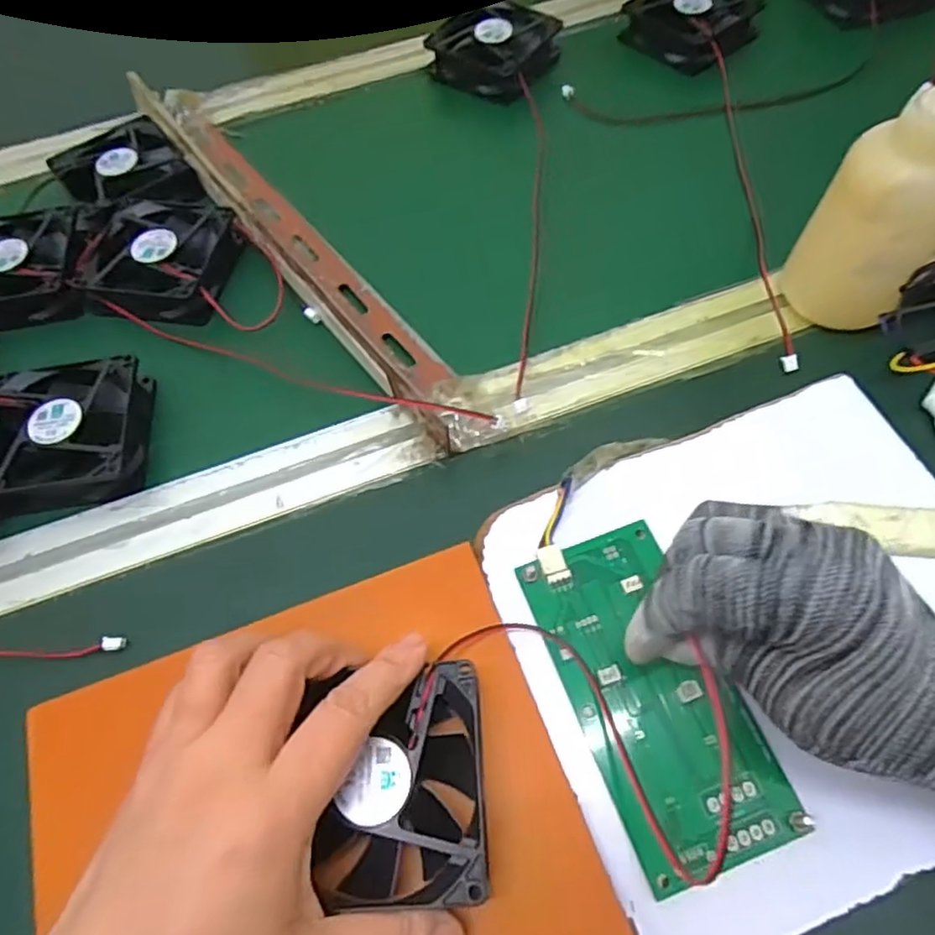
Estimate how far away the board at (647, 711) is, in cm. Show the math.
Endpoints: (591, 538), (738, 865)
Physical size ≈ 14.7 cm
Size in the image = sqrt((738 - 591)^2 + (865 - 538)^2) = 359 px
Focal length ≈ 660 px
Distance = focal length * physical size / size in the image = 660 * 14.7 / 359 = 27.0 cm
